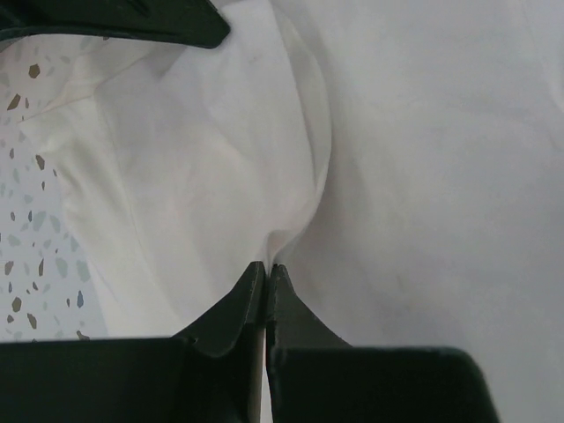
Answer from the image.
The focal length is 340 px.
- sensor-to-spot at pixel (x=112, y=79) distance: 273mm
- the spot at pixel (x=112, y=79) to the spot at pixel (x=95, y=386) dist: 299mm
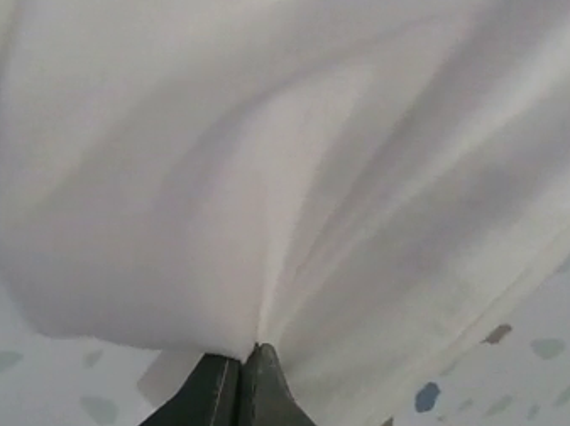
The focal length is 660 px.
- sensor-to-spot at pixel (x=97, y=2) distance: 199mm
- the spot at pixel (x=427, y=17) to the spot at pixel (x=97, y=2) dist: 109mm
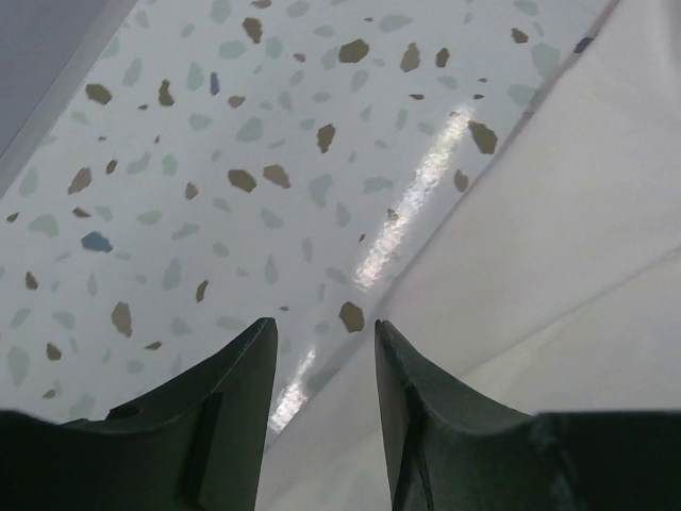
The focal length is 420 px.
- sensor-to-spot at pixel (x=312, y=39) distance: 277mm
- the spot at pixel (x=388, y=361) to the spot at pixel (x=134, y=335) dist: 212mm
